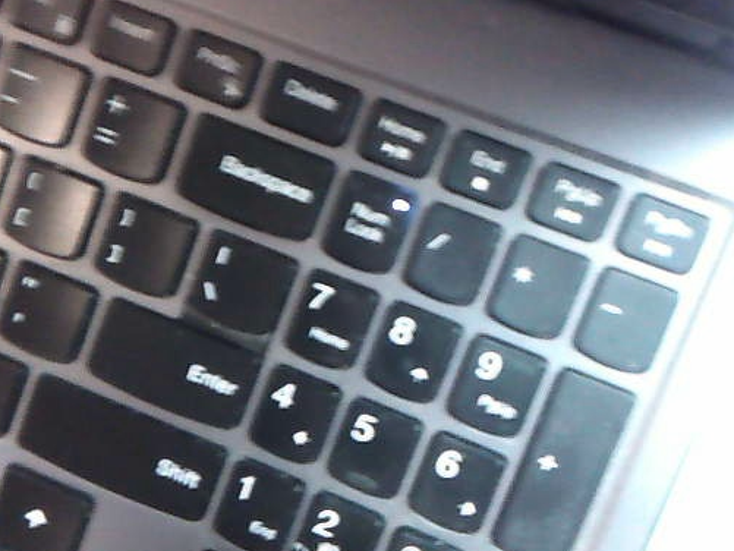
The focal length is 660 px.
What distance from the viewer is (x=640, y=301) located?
0.114 m

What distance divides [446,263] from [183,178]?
1.99 inches

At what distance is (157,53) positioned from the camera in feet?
0.403

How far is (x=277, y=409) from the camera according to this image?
0.123 m

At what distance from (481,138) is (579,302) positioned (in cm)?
3.3

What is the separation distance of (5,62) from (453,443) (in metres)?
0.109

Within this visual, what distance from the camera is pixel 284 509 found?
12.3 centimetres

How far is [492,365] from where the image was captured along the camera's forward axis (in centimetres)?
11.8

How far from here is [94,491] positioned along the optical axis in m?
0.127

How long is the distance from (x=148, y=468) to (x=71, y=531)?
0.066 feet

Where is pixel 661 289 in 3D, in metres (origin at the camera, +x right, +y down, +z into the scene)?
(0.050, 0.002, 0.114)

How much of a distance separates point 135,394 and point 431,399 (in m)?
0.056

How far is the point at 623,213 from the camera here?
4.52 inches

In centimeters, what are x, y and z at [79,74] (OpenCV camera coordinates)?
(-5.3, -3.7, 12.4)

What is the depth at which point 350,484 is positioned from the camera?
0.399 feet

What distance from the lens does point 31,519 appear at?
12.9 cm

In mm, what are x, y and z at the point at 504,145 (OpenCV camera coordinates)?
(24, -22, 116)
